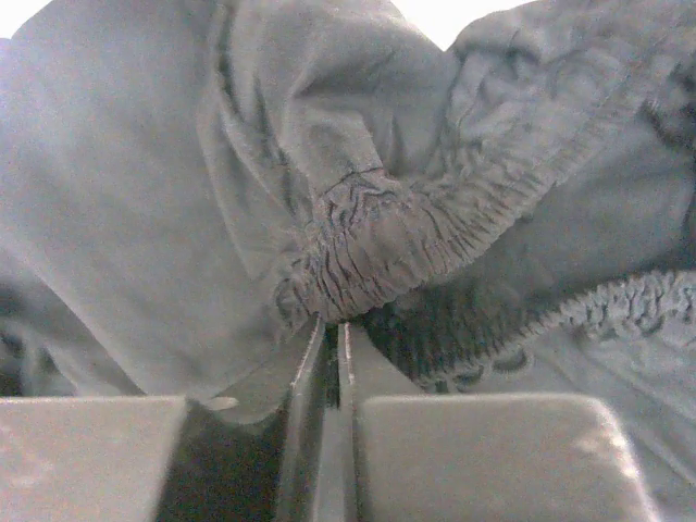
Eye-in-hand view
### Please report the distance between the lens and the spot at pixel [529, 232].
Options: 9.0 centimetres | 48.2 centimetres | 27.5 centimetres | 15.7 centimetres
15.7 centimetres

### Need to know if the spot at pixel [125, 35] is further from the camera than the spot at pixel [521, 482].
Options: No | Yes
Yes

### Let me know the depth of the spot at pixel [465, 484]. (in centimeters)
3.0 centimetres.

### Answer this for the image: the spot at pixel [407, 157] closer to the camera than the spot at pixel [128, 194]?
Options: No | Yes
Yes

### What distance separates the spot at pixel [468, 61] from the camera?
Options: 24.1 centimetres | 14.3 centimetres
14.3 centimetres

